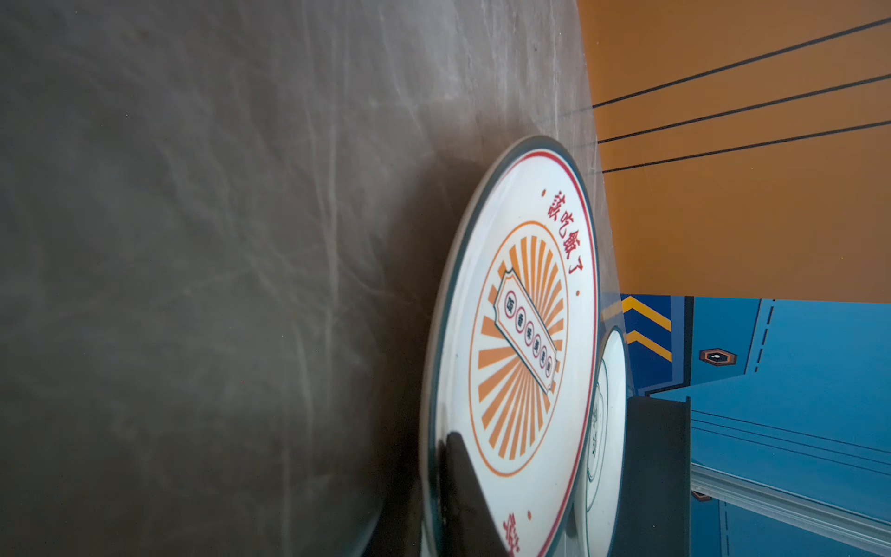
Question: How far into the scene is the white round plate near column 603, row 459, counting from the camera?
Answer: 0.293 m.

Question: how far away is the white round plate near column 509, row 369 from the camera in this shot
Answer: 0.137 m.

